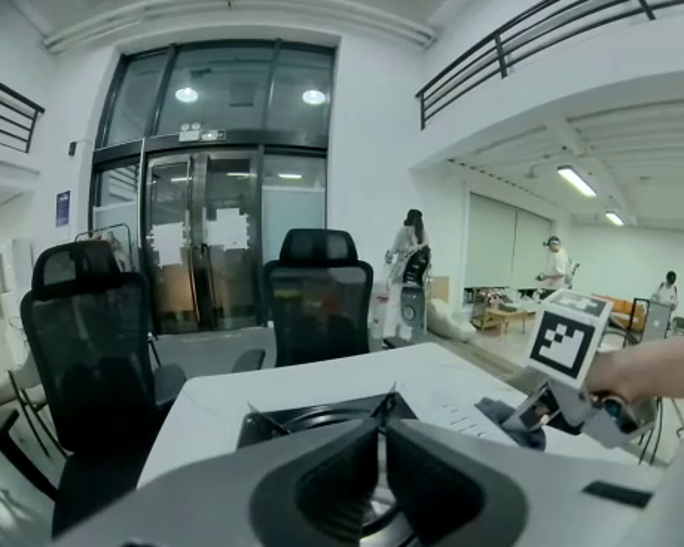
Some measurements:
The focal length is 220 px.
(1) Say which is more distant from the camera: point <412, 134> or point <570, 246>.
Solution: point <570, 246>
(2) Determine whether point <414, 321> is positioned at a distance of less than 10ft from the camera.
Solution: yes
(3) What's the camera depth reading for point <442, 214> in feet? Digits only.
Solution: 11.1
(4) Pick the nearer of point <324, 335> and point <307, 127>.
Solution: point <324, 335>
